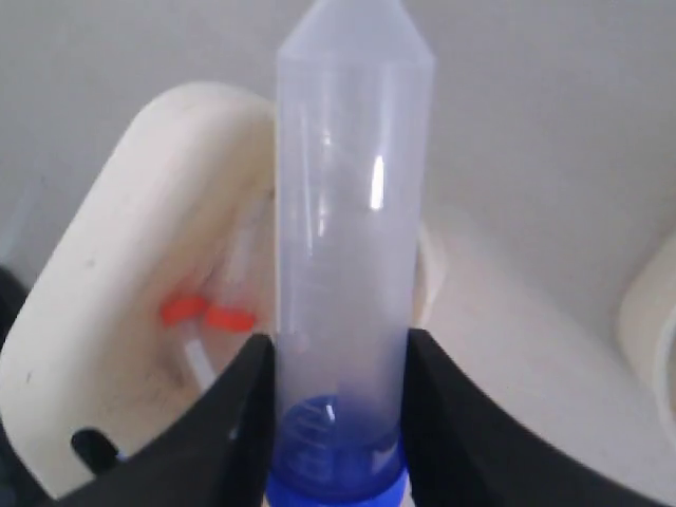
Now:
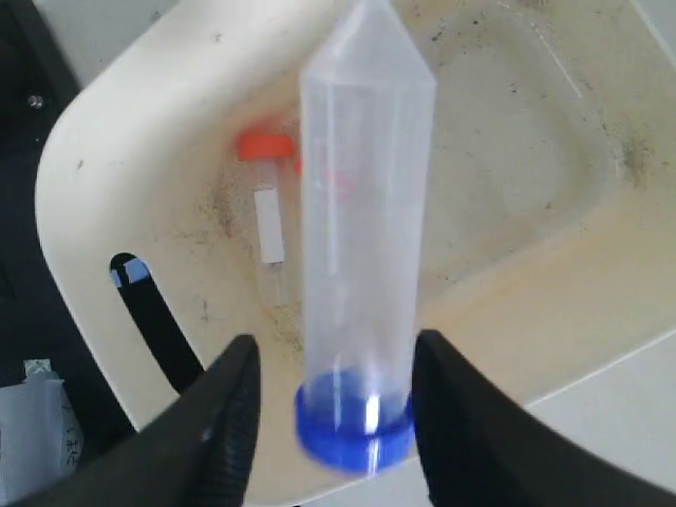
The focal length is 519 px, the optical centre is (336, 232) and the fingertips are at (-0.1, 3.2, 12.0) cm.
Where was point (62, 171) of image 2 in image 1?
[15, 387]
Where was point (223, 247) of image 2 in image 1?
[177, 398]
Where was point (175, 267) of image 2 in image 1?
[131, 427]
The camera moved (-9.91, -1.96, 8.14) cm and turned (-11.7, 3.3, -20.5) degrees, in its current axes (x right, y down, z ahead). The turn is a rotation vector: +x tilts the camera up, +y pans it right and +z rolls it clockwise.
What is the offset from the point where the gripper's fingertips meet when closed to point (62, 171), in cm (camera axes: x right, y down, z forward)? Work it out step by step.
Match in image 1: (15, 387)
Lens distortion: small
With the camera's turn undone = (15, 387) rotated by (11.7, -3.3, 20.5) degrees = (-38, 154)
Disparity in x = -38 - 62 = -100 px
Pixels from centre = -38 - 336 = -374 px
Depth = (focal length * move right - pixels from centre * move ahead) / disparity = (519 * (-9.91) - (-374) * 8.14) / (-100) = (-5143.29 - (-3044.36)) / (-100) = -2098.93 / (-100) = 21.0 cm
Right of the camera ~ -10.9 cm
Down from the camera ~ -2.4 cm
From the fingertips = (right, down, depth) - fingertips = (-10.9, -2.4, 21.0) - (-0.1, 3.2, 12.0) = (-10.8, -5.6, 9.0) cm
Between the fingers? no
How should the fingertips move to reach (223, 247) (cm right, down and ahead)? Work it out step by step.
Match in image 1: (177, 398)
Lens distortion: small
With the camera's turn undone = (177, 398) rotated by (11.7, -3.3, 20.5) degrees = (120, 222)
Disparity in x = 120 - 223 = -103 px
Pixels from centre = 120 - 336 = -216 px
Depth = (focal length * move right - pixels from centre * move ahead) / disparity = (519 * (-9.91) - (-216) * 8.14) / (-103) = (-5143.29 - (-1758.24)) / (-103) = -3385.05 / (-103) = 32.9 cm
Right of the camera = (x - centre x) * depth / focal length = (223 - 336) * 32.9 / 519 = -7.2 cm
Down from the camera = (y - centre y) * depth / focal length = (247 - 232) * 32.9 / 519 = 1.0 cm
From the fingertips = (right, down, depth) - fingertips = (-7.2, 1.0, 32.9) - (-0.1, 3.2, 12.0) = (-7.1, -2.2, 20.9) cm
Between the fingers? no
